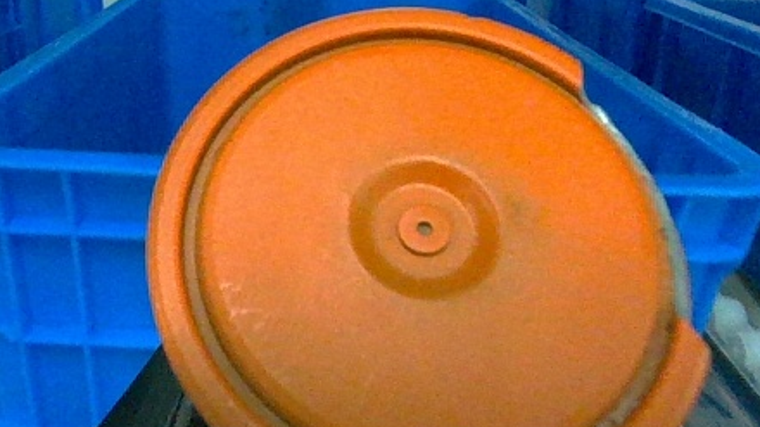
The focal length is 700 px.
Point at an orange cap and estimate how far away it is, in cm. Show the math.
Pixel: (418, 265)
Opposite edges: (204, 416), (630, 153)
Size in pixels = √((630 − 204)² + (416 − 153)²) = 501 px
Actual size ≈ 4.7 cm
Depth = focal length × actual size ÷ size in pixels = 700 × 4.7 ÷ 501 = 6.6 cm
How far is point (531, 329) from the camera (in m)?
0.06
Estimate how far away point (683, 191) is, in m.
0.24
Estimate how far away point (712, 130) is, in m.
0.29
